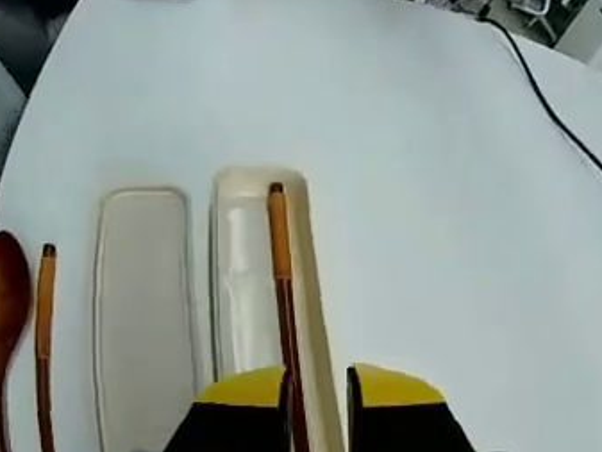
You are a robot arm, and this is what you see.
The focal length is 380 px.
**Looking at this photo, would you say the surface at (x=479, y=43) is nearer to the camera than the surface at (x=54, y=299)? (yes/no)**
no

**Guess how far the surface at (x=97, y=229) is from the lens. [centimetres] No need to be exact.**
approx. 20 cm

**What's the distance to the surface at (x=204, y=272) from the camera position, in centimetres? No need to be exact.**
approx. 20 cm

